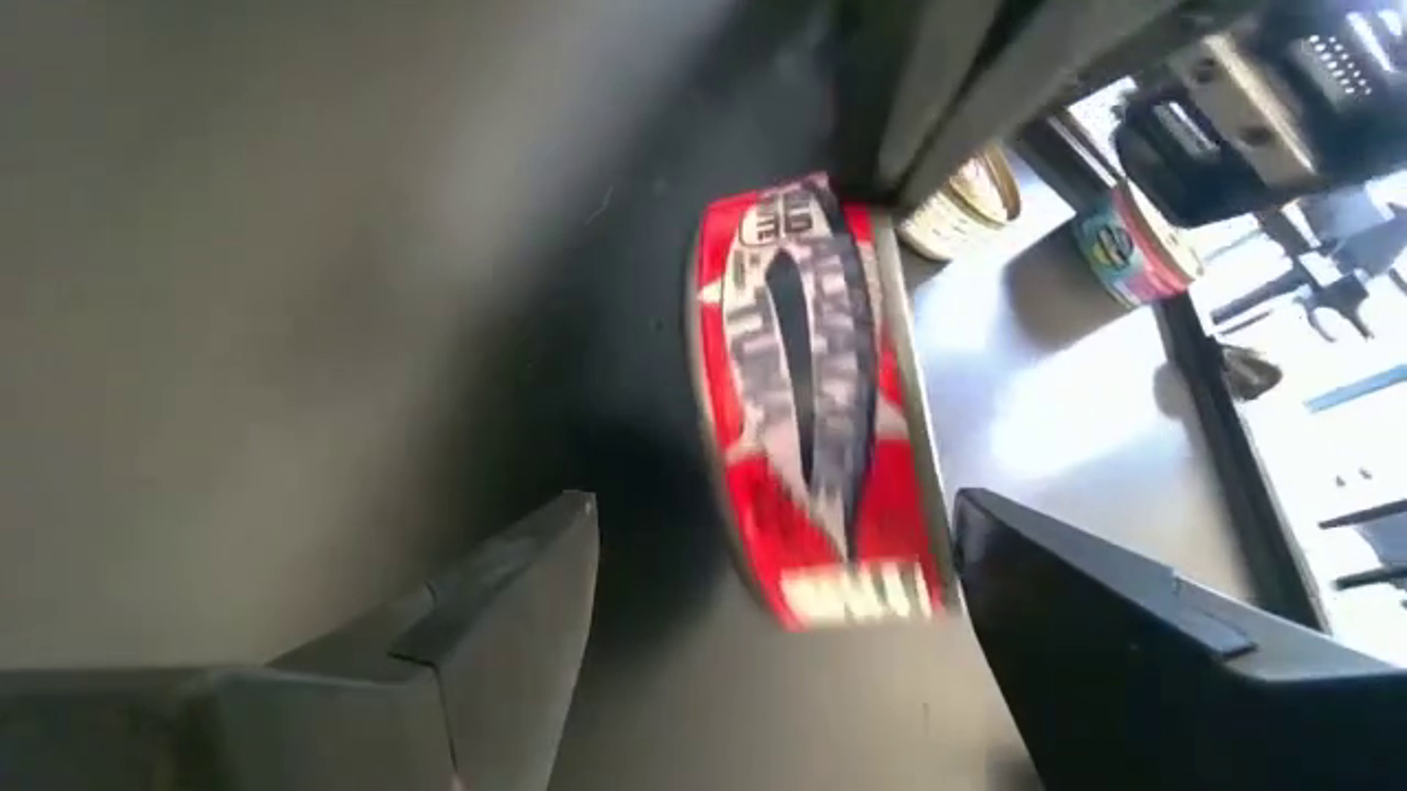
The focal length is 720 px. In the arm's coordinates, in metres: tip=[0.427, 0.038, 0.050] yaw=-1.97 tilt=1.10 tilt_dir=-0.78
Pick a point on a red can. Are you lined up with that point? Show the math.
Red can: at (814, 418)
Where the gripper would land if lowered straight down: (788, 521)
Gap right in the picture ≈ -0.008 m (measured in the arm's xy plane; from this camera angle, the point appears right of the landing spot)
Gap up in the picture ≈ 0.007 m
Picture right, in the arm's axes = (cos(yaw), sin(yaw)) = (cos(-1.97), sin(-1.97)) = (-0.389, -0.921)
Picture up, in the arm's axes = (-sin(yaw), cos(yaw)) = (0.921, -0.389)
Move = gap right × picture right + gap up × picture up = -0.008 × (-0.389, -0.921) + 0.007 × (0.921, -0.389) = (0.010, 0.005) m
Target = tip + move = (0.427, 0.038) + (0.010, 0.005) = (0.437, 0.043) m
Distance to move = √(0.010² + 0.005²) = 0.011 m
Lined up (within 0.02 m)? 0.011 < 0.02, so yes
